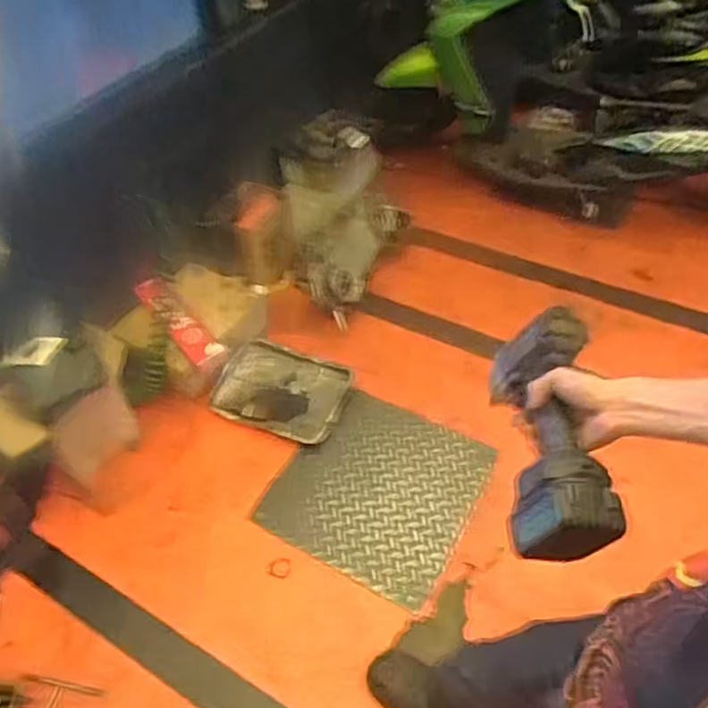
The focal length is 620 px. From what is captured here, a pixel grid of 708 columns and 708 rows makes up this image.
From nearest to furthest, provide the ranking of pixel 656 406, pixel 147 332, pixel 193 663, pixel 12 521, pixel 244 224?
pixel 656 406, pixel 193 663, pixel 12 521, pixel 147 332, pixel 244 224

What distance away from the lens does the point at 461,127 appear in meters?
2.535

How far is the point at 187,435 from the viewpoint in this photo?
5.771 feet

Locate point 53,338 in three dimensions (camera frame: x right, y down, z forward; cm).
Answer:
(-73.7, -3.8, 152.0)

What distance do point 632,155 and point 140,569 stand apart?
6.288 feet

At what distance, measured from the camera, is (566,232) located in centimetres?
216.1

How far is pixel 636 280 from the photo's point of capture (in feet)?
7.301

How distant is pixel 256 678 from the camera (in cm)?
135.2

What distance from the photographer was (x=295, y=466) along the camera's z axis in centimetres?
168.0

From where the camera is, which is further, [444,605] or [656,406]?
[444,605]

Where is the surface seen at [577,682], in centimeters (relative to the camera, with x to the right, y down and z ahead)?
(19.9, 29.3, 55.4)

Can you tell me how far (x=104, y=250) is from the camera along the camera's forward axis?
185.2 centimetres

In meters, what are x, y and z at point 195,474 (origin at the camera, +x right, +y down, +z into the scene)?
(-0.425, 0.322, 1.662)

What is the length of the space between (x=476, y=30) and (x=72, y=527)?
192.6 cm

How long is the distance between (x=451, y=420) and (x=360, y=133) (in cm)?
117.9

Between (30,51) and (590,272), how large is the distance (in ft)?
6.029

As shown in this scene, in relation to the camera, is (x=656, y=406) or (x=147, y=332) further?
(x=147, y=332)

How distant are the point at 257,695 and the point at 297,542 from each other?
0.347 m

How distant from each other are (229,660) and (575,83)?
8.036ft

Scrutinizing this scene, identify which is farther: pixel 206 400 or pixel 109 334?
pixel 206 400

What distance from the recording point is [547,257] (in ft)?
7.062

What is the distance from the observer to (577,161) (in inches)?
85.40

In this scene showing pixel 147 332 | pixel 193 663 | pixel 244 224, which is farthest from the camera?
pixel 244 224
